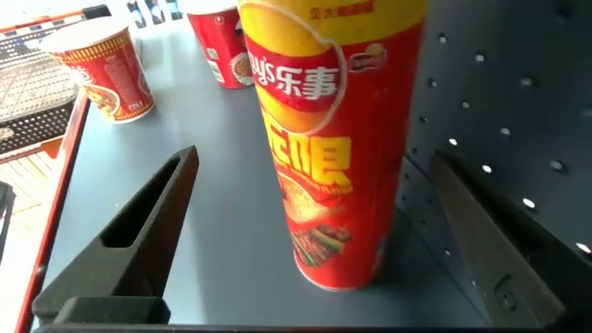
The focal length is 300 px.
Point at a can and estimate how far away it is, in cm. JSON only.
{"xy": [89, 45], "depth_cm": 31.1}
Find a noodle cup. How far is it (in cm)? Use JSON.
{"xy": [213, 15], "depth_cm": 33.2}
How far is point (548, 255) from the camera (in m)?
0.07
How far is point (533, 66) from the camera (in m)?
0.11
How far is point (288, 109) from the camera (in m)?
0.11
